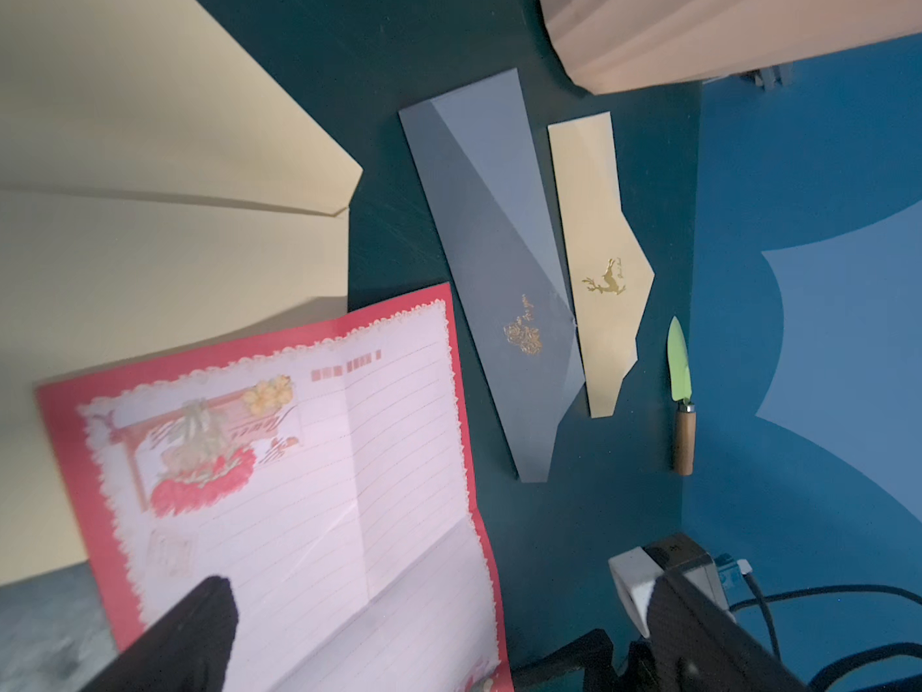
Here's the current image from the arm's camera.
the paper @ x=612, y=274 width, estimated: 0.054 meters
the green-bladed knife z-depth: 0.528 meters
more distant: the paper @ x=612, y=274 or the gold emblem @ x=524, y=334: The paper
